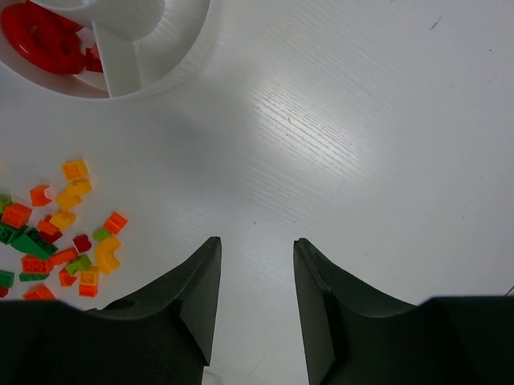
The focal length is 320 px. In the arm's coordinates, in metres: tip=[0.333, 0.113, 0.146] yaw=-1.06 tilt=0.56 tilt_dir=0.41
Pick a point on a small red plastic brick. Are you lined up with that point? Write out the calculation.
Small red plastic brick: pixel (81, 241)
Where the gripper would land: (247, 169)
Error right in the picture ≈ -0.166 m
Error up in the picture ≈ -0.069 m
Picture right, in the arm's axes = (cos(yaw), sin(yaw)) = (cos(-1.06), sin(-1.06)) = (0.489, -0.872)
Picture up, in the arm's axes = (-sin(yaw), cos(yaw)) = (0.872, 0.489)
Move = error right · picture right + error up · picture up = -0.166 · (0.489, -0.872) + (-0.069) · (0.872, 0.489) = (-0.141, 0.111) m
Target = tip + move = (0.333, 0.113) + (-0.141, 0.111) = (0.192, 0.224) m
Distance to move = √((-0.141)² + 0.111²) = 0.179 m
Lined up (within 0.02 m)? 0.179 ≥ 0.02, so no
